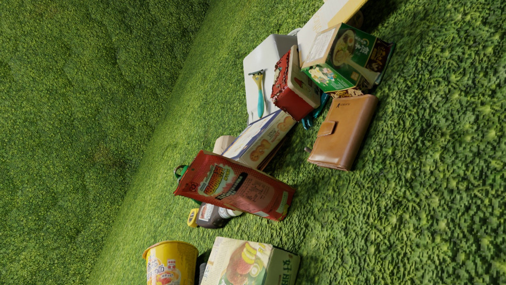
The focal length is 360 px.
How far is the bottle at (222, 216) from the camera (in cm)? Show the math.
Opposite edges: (200, 205), (240, 215)
Real span across the view ≈ 10.4 cm
Span in pixels = √((240 - 200)² + (215 - 205)²) = 41 px
Depth = focal length · real span / span in pixels = 360 · 10.4 / 41 = 91.3 cm
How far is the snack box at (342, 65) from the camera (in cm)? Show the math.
Opposite edges: (311, 46), (382, 77)
Real span across the view ≈ 13.8 cm
Span in pixels = √((382 - 311)² + (77 - 46)²) = 77 px
Depth = focal length · real span / span in pixels = 360 · 13.8 / 77 = 64.5 cm
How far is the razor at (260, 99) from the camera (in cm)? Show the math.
Opposite edges: (258, 70), (259, 118)
Real span across the view ≈ 12.8 cm
Span in pixels = √((259 - 258)² + (118 - 70)²) = 48 px
Depth = focal length · real span / span in pixels = 360 · 12.8 / 48 = 96.0 cm
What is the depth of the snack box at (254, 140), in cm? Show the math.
Opposite edges: (281, 110), (241, 162)
Real span across the view ≈ 15.3 cm
Span in pixels = √((281 - 241)² + (162 - 110)²) = 66 px
Depth = focal length · real span / span in pixels = 360 · 15.3 / 66 = 83.5 cm
